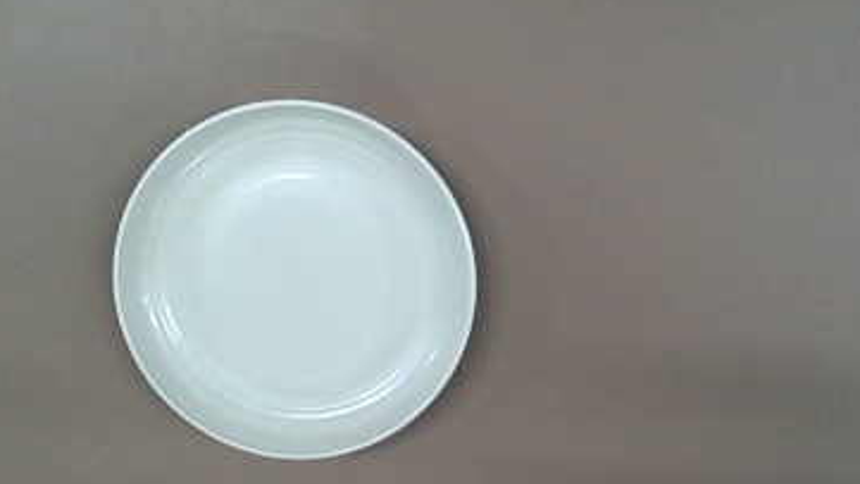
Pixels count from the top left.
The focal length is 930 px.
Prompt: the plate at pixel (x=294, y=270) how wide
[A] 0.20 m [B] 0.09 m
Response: [A] 0.20 m

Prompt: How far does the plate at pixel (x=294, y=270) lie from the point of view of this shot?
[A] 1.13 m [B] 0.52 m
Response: [B] 0.52 m

